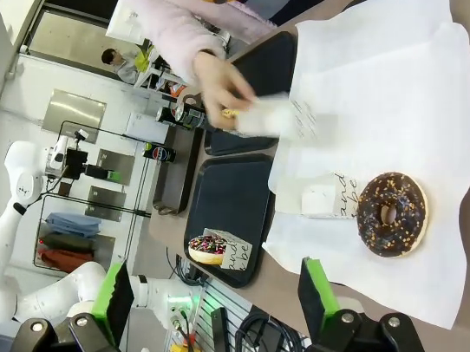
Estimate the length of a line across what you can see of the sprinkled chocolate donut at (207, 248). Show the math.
Actual span ~ 5.0 cm
Opposite edges: (207, 236), (207, 264)
Apparent span = 264 - 236 = 28 px
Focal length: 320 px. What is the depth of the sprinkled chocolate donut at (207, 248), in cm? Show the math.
Depth = focal length * actual span / apparent span = 320 * 5.0 / 28 = 57.1 cm
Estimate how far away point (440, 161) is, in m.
0.260
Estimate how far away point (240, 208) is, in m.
0.611
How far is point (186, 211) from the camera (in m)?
0.854
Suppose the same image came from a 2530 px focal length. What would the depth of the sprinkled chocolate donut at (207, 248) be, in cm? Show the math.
Depth = focal length * actual span / apparent span = 2530 * 5.0 / 28 = 451.8 cm
